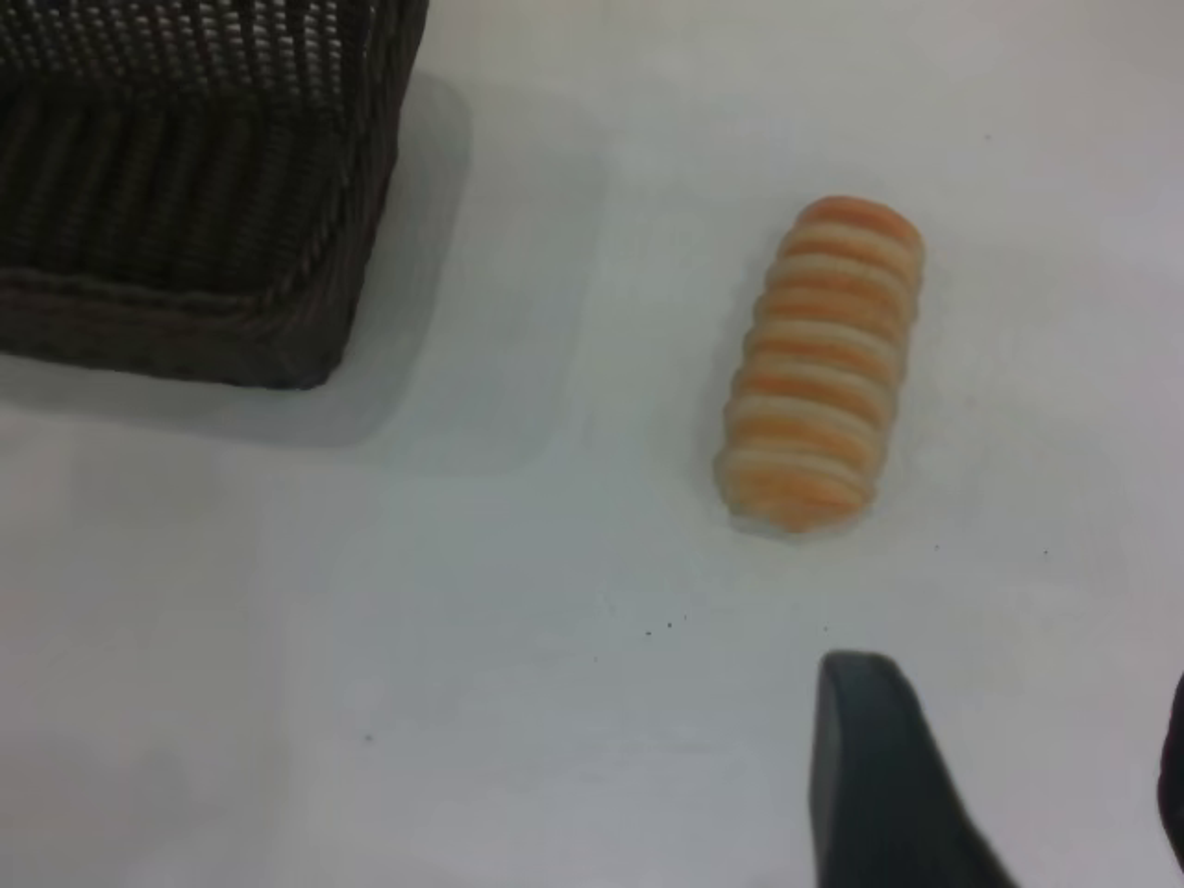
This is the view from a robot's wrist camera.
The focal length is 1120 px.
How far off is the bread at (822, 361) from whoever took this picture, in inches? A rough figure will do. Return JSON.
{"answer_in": 17}
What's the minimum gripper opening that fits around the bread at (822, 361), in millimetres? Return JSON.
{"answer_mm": 63}
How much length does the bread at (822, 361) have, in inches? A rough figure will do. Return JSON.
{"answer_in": 6}
